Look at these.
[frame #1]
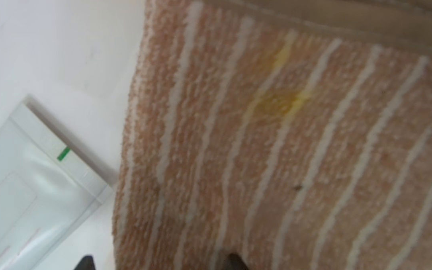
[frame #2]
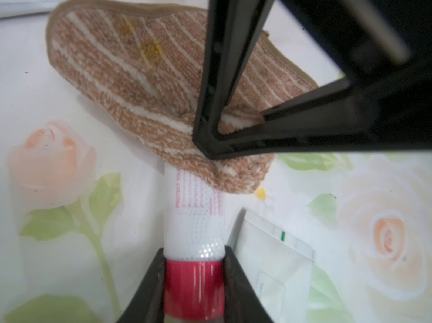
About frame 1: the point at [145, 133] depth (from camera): 83 millimeters
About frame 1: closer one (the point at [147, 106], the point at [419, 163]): the point at [147, 106]
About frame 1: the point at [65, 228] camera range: 119 millimeters
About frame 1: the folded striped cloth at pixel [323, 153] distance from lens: 99 millimeters
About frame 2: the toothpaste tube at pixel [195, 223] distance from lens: 84 millimeters
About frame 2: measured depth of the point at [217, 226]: 89 millimeters
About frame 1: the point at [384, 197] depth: 107 millimeters
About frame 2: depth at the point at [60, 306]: 79 millimeters
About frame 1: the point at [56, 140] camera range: 106 millimeters
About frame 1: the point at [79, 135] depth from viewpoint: 107 millimeters
